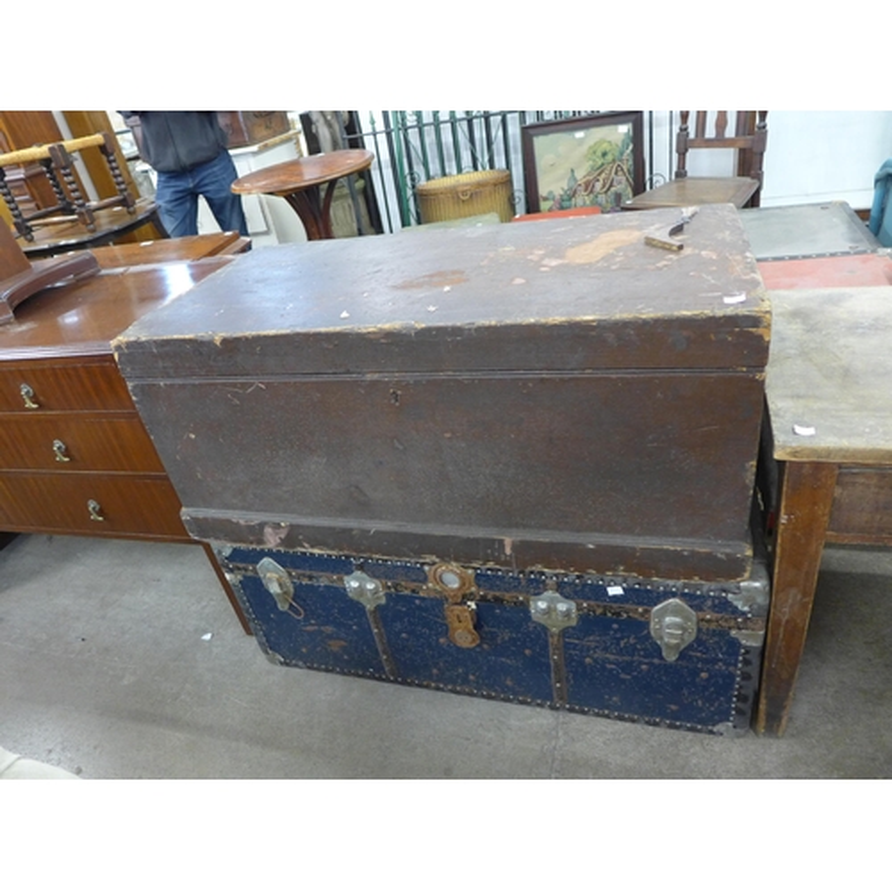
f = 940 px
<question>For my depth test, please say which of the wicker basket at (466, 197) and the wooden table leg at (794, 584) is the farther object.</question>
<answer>the wicker basket</answer>
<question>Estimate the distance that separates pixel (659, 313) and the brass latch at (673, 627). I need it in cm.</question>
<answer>58 cm</answer>
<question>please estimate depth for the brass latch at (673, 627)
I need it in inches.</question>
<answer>63 in</answer>
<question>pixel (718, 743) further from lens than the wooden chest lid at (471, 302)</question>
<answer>yes</answer>
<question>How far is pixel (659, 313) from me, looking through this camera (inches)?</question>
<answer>52 in</answer>
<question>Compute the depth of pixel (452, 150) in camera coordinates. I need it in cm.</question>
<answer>424 cm</answer>
